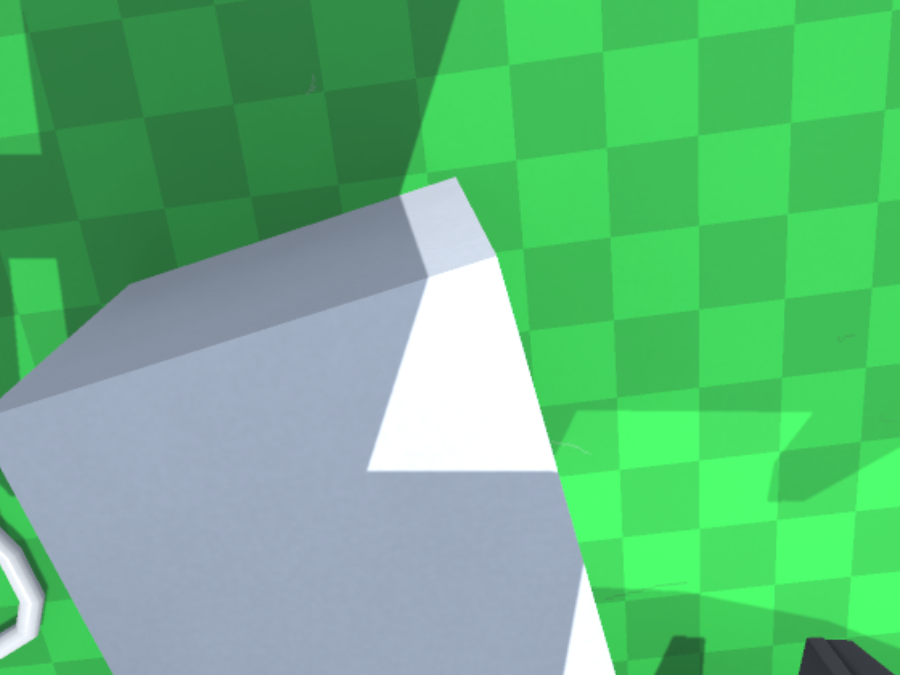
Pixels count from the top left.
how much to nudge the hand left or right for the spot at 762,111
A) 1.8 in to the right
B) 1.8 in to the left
A) 1.8 in to the right
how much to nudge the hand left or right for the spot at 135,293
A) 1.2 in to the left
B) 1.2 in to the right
A) 1.2 in to the left
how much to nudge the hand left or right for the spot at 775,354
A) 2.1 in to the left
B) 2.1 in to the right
B) 2.1 in to the right
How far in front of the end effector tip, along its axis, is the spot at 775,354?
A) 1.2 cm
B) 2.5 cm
B) 2.5 cm
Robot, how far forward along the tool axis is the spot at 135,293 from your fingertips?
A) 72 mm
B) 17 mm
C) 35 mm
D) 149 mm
B) 17 mm
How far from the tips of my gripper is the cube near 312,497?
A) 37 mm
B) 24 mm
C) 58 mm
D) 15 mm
A) 37 mm
